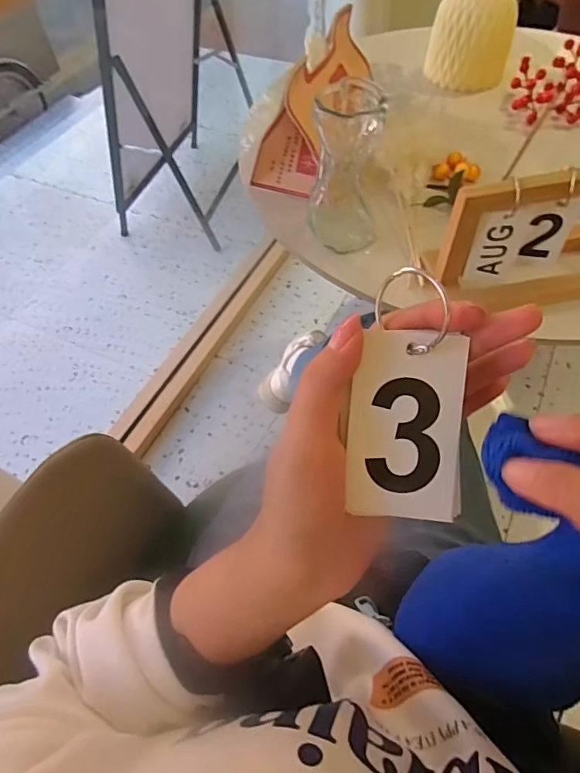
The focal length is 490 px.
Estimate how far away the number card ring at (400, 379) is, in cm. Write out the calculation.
Opposite edges: (413, 266), (399, 517)
Physical size ≈ 10.1 cm
Size in the image = √((413 − 399)² + (517 − 266)²) = 251 px
Distance from the camera = focal length × physical size ÷ size in the image = 490 × 10.1 ÷ 251 = 19.7 cm
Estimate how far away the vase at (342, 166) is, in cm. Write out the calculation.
Opposite edges: (352, 79), (342, 254)
Physical size ≈ 17.9 cm
Size in the image = √((352 − 342)² + (254 − 79)²) = 175 px
Distance from the camera = focal length × physical size ÷ size in the image = 490 × 17.9 ÷ 175 = 50.1 cm
